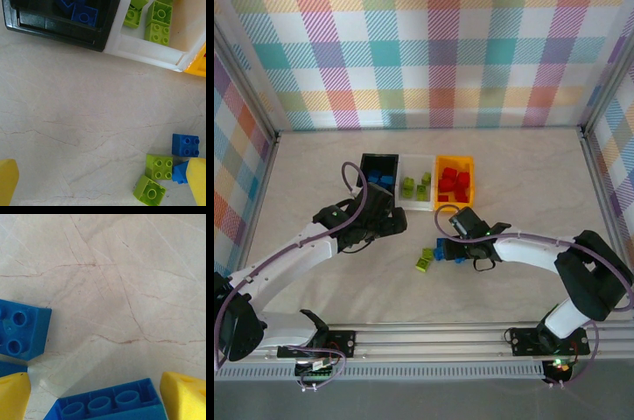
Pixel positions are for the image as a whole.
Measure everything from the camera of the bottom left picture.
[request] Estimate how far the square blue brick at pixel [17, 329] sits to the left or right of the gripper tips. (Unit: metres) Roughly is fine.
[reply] 0.04 left
